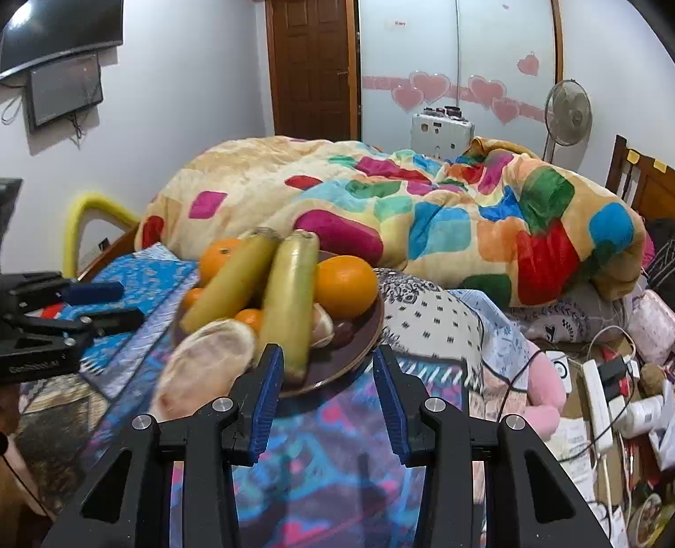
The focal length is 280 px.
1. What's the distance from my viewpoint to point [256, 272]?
about 21.5 cm
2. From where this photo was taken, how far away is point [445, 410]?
about 7.2 cm
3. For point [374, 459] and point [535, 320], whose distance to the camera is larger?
point [535, 320]
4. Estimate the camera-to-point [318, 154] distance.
about 85.1 cm
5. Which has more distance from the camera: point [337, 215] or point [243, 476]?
point [337, 215]
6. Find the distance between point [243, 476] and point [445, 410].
about 14.3 cm
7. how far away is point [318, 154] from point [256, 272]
about 74.8 cm
